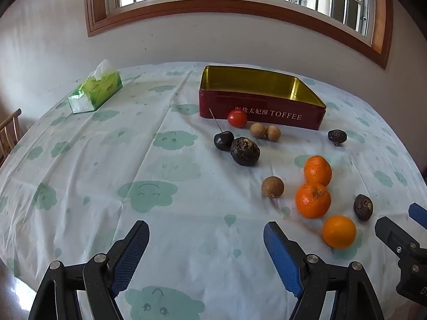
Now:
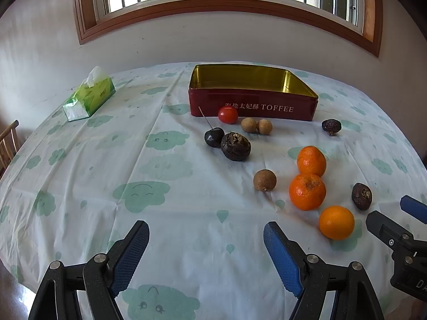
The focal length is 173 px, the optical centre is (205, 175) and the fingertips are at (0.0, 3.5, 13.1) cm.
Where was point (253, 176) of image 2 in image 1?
[262, 182]
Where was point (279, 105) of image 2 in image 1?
[288, 113]
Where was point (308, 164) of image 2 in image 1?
[314, 173]
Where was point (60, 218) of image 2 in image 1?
[61, 213]
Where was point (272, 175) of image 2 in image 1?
[280, 182]
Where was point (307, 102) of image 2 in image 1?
[314, 111]
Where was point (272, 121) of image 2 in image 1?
[280, 128]
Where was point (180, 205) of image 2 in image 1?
[187, 207]
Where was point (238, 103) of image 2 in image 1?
[247, 107]
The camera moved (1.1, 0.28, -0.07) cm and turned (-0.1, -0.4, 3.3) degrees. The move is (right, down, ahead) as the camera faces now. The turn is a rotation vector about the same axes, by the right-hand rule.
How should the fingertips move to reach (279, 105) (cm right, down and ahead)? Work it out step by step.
Same point in image 1: (288, 113)
Lens distortion: too large to triangulate
Estimated depth ≈ 25.6 cm
Right of the camera ≈ 12.4 cm
Down from the camera ≈ -11.8 cm
Offset = (right, down, depth) - fingertips = (12.4, -11.8, 25.6) - (0.0, 3.5, 13.1) = (12.4, -15.3, 12.5) cm
Would closing now pinch that exact spot? no
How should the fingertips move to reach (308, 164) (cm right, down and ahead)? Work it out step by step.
Same point in image 1: (314, 173)
Lens distortion: too large to triangulate
Estimated depth ≈ 17.3 cm
Right of the camera ≈ 11.7 cm
Down from the camera ≈ -1.3 cm
Offset = (right, down, depth) - fingertips = (11.7, -1.3, 17.3) - (0.0, 3.5, 13.1) = (11.7, -4.8, 4.2) cm
Would closing now pinch that exact spot? no
